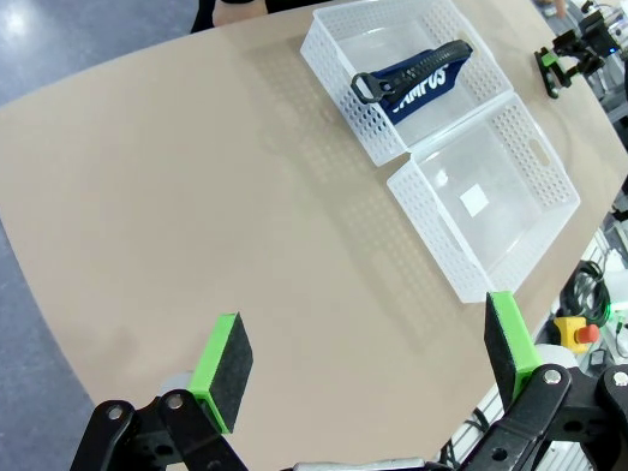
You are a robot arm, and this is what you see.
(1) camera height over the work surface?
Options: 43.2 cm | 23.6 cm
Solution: 43.2 cm
